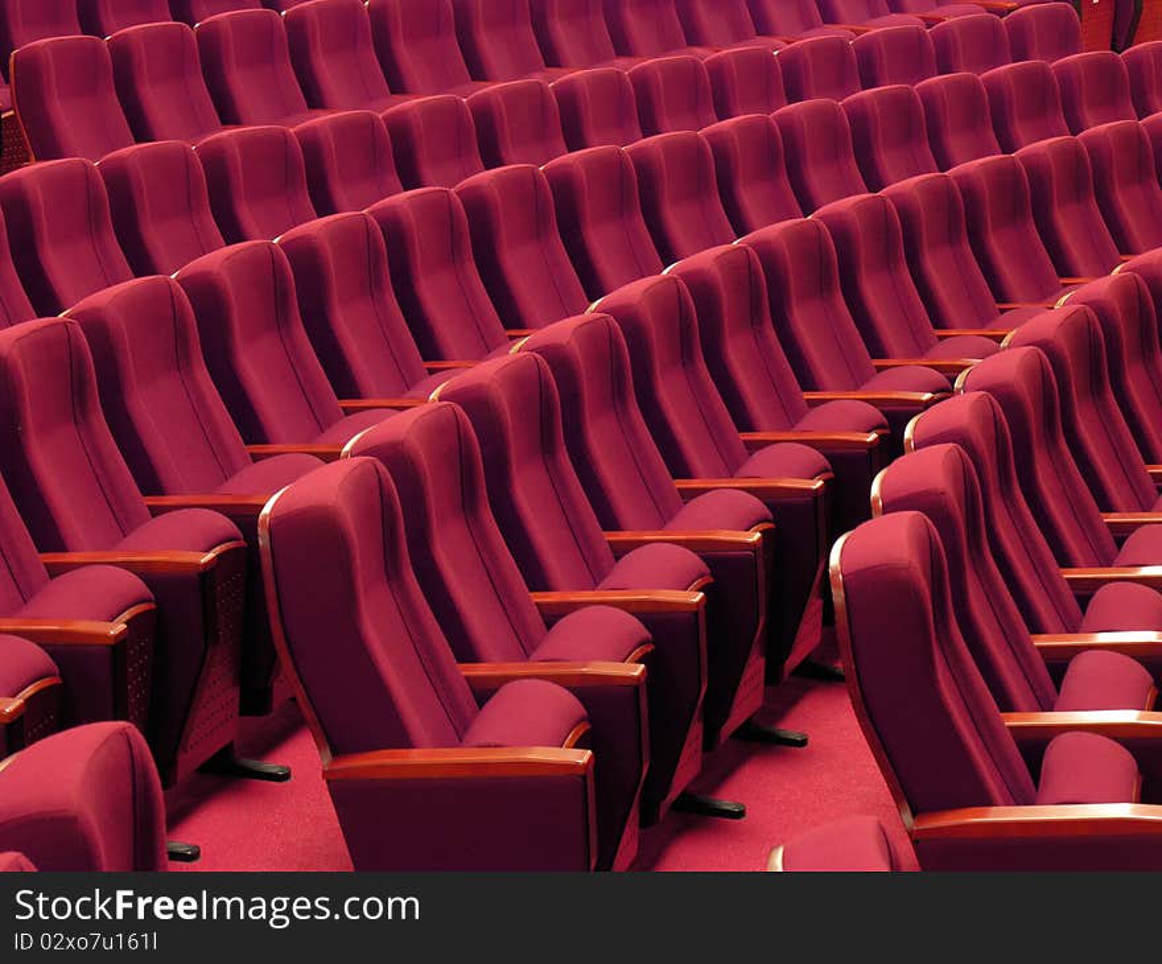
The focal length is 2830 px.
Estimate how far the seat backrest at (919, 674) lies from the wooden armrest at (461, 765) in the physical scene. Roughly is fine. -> 77 cm
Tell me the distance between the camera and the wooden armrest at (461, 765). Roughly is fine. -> 451 cm
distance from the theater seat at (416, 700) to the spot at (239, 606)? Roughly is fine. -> 81 cm
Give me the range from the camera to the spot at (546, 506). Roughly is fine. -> 543 cm
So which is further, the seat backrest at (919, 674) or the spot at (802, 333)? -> The spot at (802, 333)
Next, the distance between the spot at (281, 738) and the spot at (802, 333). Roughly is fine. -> 184 cm
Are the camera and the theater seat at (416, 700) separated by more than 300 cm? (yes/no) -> Yes
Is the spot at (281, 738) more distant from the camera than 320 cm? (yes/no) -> Yes
